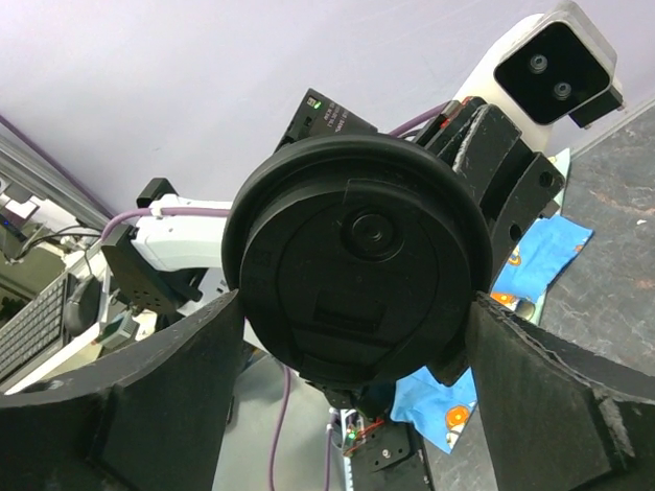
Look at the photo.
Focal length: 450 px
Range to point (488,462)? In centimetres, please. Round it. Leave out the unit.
51
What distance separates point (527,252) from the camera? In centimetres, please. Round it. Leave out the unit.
65
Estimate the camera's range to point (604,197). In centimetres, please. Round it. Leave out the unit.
62
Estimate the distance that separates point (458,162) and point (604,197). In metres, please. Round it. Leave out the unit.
0.55
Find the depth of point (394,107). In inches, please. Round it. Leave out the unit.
29
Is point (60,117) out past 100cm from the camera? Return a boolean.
False
